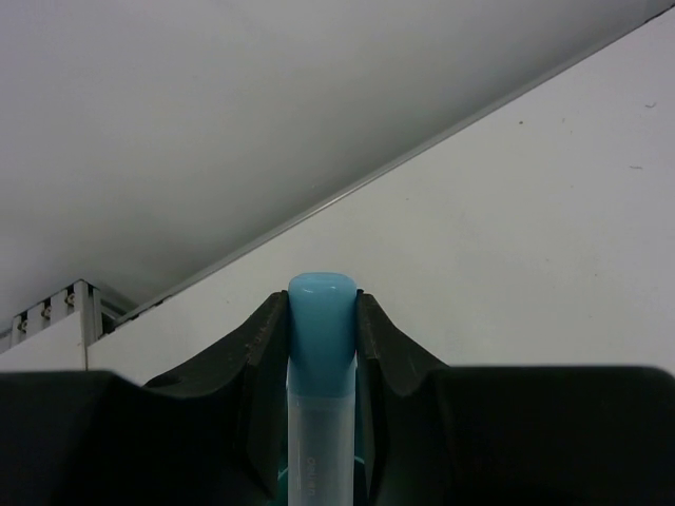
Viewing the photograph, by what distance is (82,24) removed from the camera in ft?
1.022

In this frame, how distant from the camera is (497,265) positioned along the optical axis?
1.062ft

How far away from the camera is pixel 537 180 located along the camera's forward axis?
0.352 meters

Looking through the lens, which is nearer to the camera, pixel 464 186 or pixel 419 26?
pixel 464 186

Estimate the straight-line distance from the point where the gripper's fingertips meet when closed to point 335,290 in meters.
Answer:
0.018

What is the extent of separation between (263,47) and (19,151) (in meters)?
0.231

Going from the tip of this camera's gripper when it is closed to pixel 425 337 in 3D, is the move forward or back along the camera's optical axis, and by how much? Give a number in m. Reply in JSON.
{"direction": "forward", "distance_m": 0.162}

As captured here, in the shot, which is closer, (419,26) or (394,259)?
(394,259)

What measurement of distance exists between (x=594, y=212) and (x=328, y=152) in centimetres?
28.0

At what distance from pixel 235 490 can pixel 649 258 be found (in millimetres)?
324

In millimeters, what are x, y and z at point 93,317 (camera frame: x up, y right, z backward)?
(-70, -268, -443)

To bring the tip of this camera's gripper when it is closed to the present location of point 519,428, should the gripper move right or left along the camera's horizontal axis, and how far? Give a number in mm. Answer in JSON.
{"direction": "right", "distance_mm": 20}

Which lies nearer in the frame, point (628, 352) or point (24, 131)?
point (628, 352)

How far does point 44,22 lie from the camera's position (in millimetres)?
302

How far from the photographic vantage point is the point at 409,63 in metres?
0.444

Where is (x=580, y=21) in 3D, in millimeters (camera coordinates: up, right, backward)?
(280, 289, -494)

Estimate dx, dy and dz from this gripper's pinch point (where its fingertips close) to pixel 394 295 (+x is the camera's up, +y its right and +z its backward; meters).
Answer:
(-0.016, 0.050, -0.187)

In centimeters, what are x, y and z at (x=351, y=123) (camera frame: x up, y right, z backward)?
(14.7, 1.1, -46.8)

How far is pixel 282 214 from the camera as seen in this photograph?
1.697ft

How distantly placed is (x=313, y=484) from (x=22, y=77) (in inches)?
14.51

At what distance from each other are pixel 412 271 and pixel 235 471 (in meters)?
0.285

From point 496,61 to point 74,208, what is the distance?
491mm

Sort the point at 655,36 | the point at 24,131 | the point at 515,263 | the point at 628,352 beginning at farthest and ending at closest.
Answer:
the point at 655,36 → the point at 24,131 → the point at 515,263 → the point at 628,352

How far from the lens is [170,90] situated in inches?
14.54

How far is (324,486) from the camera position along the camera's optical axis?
0.144m

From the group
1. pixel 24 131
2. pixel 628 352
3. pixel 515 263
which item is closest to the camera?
pixel 628 352

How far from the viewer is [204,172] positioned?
0.438 meters
